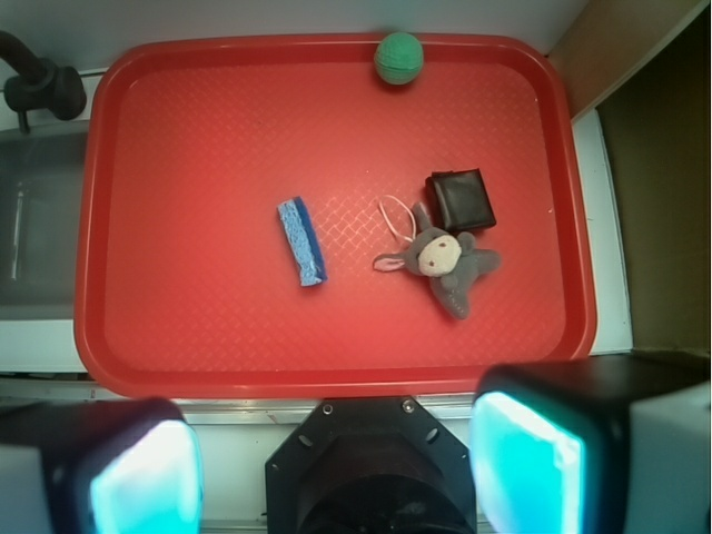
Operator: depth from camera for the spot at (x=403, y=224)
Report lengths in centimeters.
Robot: About 30.0 centimeters from the camera.
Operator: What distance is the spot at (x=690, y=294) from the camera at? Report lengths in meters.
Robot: 0.242 meters, roughly.
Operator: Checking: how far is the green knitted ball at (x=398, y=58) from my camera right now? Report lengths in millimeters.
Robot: 288 millimeters.
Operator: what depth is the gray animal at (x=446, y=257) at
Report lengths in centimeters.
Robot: Estimated at 25.8 centimeters.
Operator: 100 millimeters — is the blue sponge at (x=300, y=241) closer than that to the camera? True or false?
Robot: False
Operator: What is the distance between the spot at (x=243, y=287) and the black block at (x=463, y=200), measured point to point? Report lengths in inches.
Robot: Around 7.2 inches, point to point.
